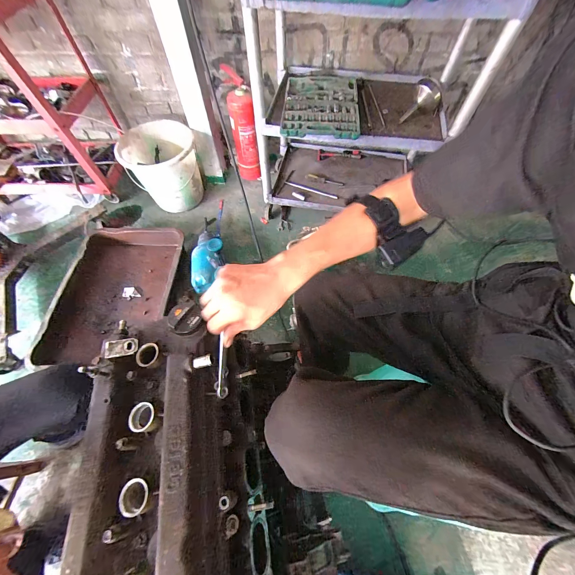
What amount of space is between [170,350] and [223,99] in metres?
1.366

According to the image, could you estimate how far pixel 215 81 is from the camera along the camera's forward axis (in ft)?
3.970

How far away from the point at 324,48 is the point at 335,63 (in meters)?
0.076

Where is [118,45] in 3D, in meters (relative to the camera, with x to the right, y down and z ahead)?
(-0.706, -1.009, 1.088)

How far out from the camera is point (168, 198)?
4.213 feet

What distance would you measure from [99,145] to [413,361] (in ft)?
5.797

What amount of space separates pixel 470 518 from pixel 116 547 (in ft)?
1.272

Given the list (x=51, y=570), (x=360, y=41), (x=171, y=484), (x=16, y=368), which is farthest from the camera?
(x=360, y=41)

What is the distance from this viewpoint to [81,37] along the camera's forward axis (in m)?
1.050

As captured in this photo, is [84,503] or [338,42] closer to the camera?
[84,503]

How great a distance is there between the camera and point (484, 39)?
117.2cm

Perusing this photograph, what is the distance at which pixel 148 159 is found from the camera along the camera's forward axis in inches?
49.00

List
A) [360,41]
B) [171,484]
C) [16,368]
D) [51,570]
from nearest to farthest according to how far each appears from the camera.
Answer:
[171,484]
[51,570]
[16,368]
[360,41]

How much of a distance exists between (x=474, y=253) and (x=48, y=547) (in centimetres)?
117.5

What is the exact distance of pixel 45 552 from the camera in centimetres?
63.6

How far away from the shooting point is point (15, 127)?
1.016m

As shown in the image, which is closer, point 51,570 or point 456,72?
point 51,570

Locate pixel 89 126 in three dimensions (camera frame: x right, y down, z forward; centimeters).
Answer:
(-102.4, -83.4, 134.7)

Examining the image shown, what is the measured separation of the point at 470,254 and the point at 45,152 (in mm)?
1913

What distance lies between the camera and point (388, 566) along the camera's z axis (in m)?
0.676

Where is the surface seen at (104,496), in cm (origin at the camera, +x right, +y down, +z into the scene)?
(-21.8, 24.8, 31.0)

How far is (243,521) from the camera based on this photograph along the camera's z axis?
34.2 centimetres
